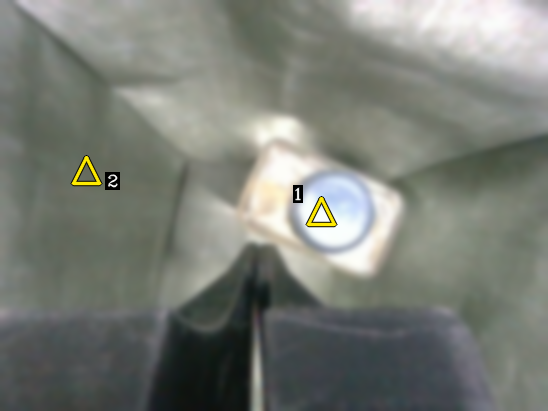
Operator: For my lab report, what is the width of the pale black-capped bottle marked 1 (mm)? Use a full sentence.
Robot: In reality, the pale black-capped bottle marked 1 is 34 millimetres wide.
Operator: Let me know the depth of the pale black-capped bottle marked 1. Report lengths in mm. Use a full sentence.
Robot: In camera coordinates, the pale black-capped bottle marked 1 has a depth of 136 millimetres.
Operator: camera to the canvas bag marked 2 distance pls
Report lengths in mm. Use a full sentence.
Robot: The distance between the lens and the canvas bag marked 2 is 164 millimetres.
